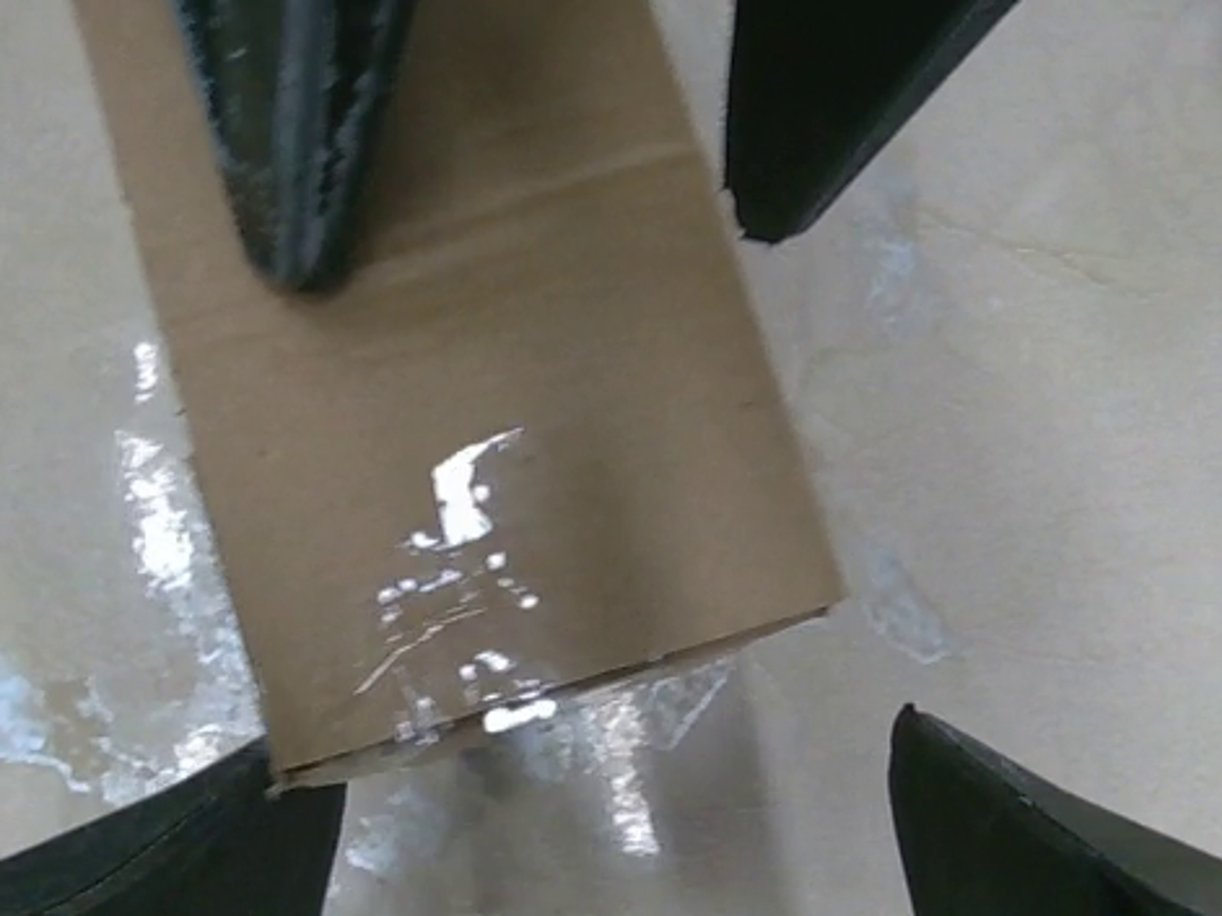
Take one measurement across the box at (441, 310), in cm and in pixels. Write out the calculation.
Actual size ~ 5.9 cm
Opposite edges: (177, 381), (729, 234)
Size in pixels = sqrt((729 - 177)**2 + (381 - 234)**2) = 571 px
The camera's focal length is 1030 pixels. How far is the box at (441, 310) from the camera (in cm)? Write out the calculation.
Depth = focal length * actual size / size in pixels = 1030 * 5.9 / 571 = 10.6 cm
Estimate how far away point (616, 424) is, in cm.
10.6
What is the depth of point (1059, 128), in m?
0.24
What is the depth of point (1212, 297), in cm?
24.3
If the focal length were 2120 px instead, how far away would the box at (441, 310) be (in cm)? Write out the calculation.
Depth = focal length * actual size / size in pixels = 2120 * 5.9 / 571 = 21.9 cm
